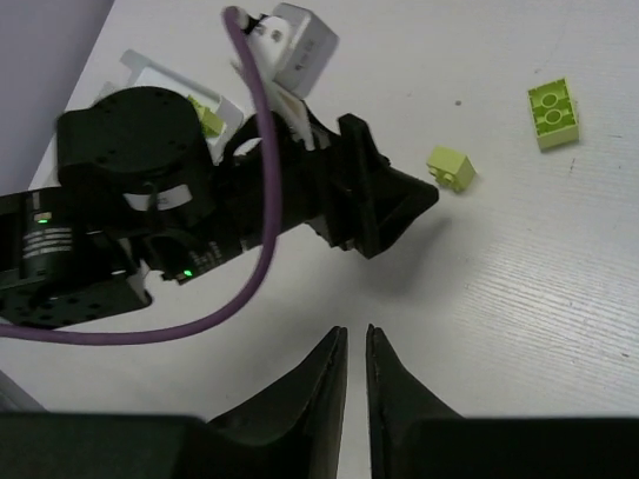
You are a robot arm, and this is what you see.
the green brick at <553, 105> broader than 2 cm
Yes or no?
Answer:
Yes
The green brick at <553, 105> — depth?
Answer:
Its depth is about 369 mm.
